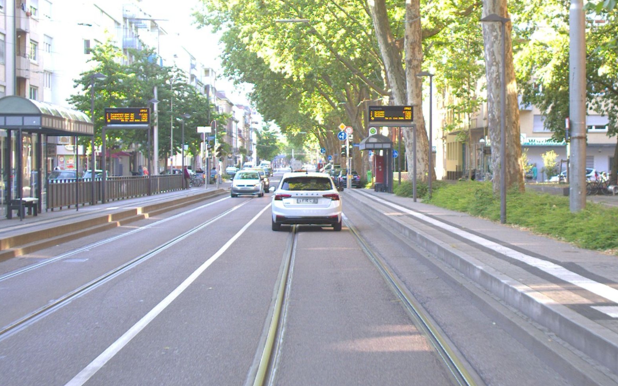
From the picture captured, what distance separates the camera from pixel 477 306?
1451 cm

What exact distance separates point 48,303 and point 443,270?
20.8 feet

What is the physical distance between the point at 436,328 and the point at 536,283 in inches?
51.2

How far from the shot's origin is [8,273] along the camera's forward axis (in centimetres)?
1950

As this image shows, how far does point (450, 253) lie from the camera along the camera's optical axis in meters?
20.7

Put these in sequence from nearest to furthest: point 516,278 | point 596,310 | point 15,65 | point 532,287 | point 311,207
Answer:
point 596,310
point 532,287
point 516,278
point 311,207
point 15,65

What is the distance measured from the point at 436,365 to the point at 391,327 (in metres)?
2.47

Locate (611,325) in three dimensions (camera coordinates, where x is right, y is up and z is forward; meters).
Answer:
(2.25, -0.98, 10.08)

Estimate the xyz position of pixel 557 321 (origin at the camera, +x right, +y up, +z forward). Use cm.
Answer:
(207, -106, 1129)

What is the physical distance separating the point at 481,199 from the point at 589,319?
27315mm

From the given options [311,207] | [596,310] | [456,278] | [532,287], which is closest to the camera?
[596,310]

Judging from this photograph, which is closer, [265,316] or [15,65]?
[265,316]

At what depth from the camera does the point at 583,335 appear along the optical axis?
33.3 feet

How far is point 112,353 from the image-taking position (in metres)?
10.8

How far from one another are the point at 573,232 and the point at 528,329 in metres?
12.1

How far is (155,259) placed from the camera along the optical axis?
73.2 feet

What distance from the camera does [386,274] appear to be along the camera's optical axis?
19.4 metres

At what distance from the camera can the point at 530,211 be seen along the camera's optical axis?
28.6 metres

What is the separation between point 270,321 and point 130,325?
1403 millimetres

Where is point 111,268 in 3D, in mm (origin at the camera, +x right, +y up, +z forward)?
(-2996, -1133, 20495)

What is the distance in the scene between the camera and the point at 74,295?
16107 millimetres

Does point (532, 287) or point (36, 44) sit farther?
point (36, 44)

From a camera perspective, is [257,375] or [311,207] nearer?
[257,375]
